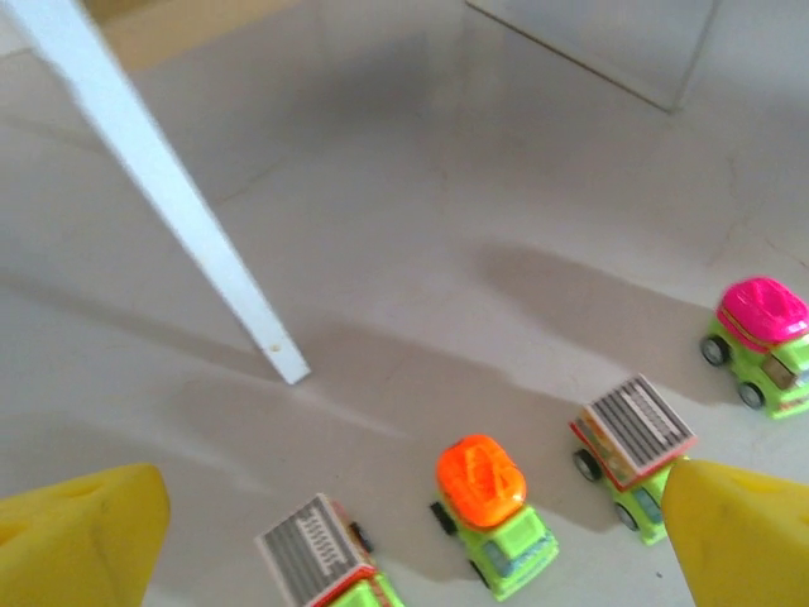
Please report the left/right offset of the pink-top truck at pixel (756, 335) from the gripper.
135 millimetres right
Please report the left/right offset of the orange-topped truck at pixel (482, 508) from the gripper.
23 millimetres right
Please report the left/right offset of the white shelf leg at pixel (63, 34) from the gripper.
71 millimetres left
I need the approach-axis distance from the fingertips to the white shelf leg at pixel (63, 34).
44 millimetres
Along the tool's pointing axis, how far past the tip is the orange-topped truck at pixel (482, 508)?
48 millimetres
In the gripper frame, how far must I translate up or down so I'm aligned with the orange-topped truck at pixel (482, 508)?
60 millimetres down
Depth estimate for the pink-top truck at pixel (756, 335), please.
193 millimetres
